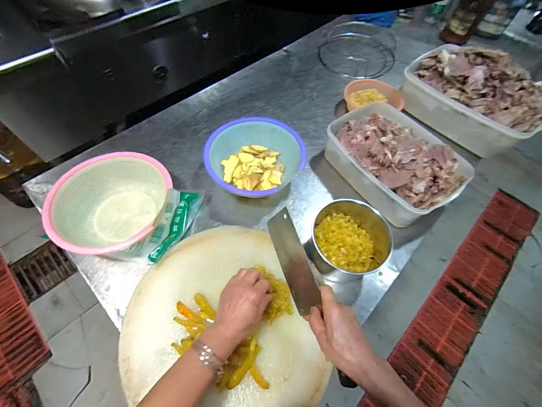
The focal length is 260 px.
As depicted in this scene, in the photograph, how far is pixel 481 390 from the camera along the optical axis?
1136 mm

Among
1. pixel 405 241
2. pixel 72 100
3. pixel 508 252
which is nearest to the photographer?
pixel 405 241

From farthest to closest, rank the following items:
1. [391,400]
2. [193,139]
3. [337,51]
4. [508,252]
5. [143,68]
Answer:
[508,252], [143,68], [337,51], [193,139], [391,400]

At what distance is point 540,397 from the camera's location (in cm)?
109.8

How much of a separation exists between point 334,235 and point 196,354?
13.52 inches

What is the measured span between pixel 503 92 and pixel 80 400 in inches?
71.18

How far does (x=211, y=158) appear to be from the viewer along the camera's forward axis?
2.128 feet

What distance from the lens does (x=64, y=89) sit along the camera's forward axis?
1.095 meters

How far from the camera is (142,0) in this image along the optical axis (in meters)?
1.181

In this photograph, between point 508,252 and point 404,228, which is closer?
point 404,228

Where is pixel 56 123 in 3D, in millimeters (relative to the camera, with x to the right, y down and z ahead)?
(-955, -354, 1156)

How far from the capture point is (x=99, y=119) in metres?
1.278

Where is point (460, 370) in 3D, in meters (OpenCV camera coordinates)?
(0.857, 0.752, 1.172)

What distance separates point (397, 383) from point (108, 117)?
1.539 metres

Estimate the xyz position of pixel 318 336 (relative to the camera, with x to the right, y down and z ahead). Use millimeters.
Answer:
(66, 187, 364)

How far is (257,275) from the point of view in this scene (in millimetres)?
456

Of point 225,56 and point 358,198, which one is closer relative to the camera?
point 358,198

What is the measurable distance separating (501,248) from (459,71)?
1262 millimetres

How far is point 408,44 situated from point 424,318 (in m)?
1.271

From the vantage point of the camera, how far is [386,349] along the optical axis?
1.166 meters

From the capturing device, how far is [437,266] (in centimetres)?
145.6

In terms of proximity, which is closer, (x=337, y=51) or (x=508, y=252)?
(x=337, y=51)

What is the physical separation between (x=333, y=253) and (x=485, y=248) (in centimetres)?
151.9
